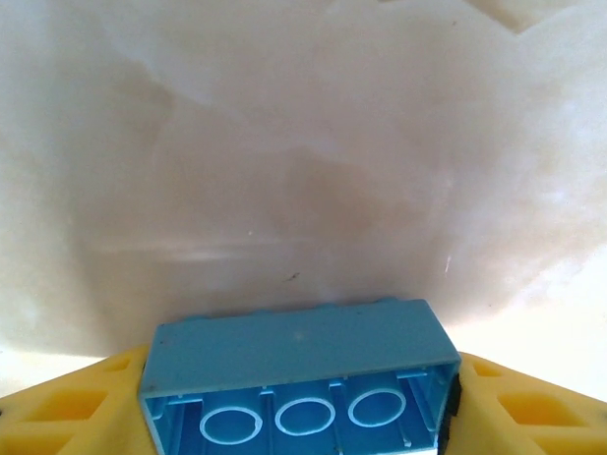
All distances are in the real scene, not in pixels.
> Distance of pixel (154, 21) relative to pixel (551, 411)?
98 millimeters
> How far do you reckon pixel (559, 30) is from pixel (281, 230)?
66 millimeters
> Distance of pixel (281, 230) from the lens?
86 millimeters
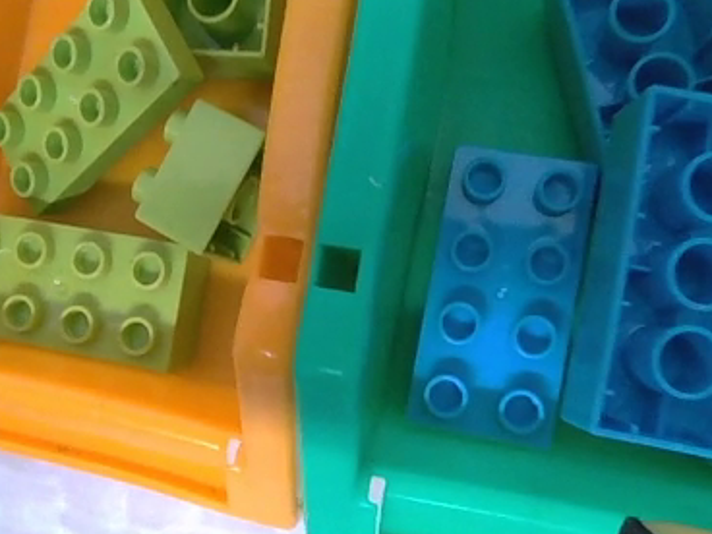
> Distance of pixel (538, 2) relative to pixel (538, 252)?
67 millimeters
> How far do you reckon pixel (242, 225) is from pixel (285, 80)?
61 millimeters
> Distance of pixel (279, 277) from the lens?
122 millimeters
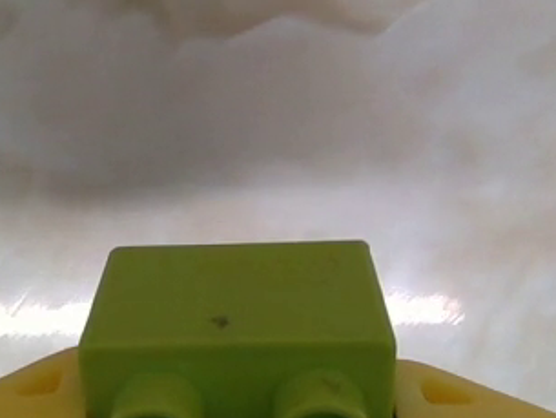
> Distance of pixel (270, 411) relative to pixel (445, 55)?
79 millimeters
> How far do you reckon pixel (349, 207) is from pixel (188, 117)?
35 millimeters
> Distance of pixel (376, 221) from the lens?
138 millimeters
